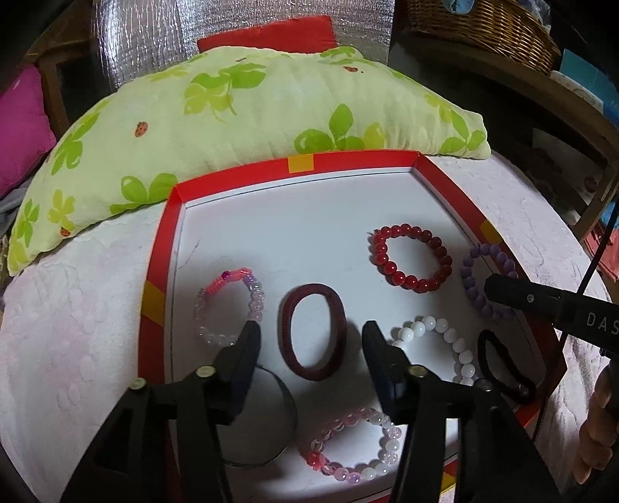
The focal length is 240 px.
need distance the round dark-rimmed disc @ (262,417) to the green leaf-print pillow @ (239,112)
26.5 cm
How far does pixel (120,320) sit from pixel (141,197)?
13.9 cm
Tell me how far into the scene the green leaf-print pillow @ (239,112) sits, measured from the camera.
20.4 cm
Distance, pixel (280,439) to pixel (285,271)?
10.7 cm
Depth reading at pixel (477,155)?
30.6 cm
